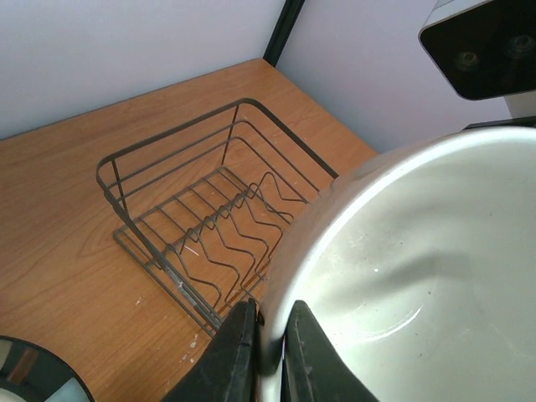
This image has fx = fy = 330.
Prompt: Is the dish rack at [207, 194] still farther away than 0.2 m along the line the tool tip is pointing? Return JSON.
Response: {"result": true}

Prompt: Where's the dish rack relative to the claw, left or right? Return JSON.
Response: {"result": "left"}

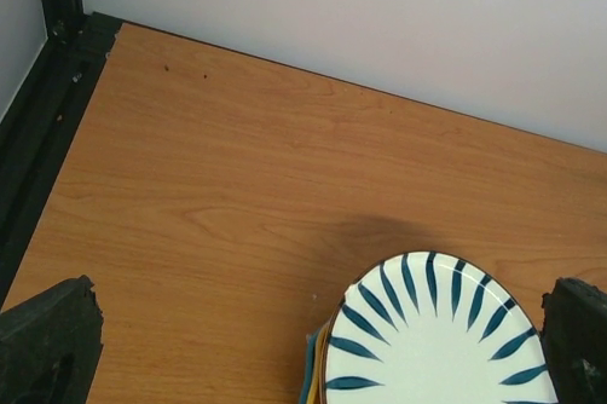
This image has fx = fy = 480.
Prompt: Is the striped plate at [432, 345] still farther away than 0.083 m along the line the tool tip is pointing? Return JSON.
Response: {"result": true}

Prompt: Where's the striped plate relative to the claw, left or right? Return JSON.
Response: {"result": "right"}

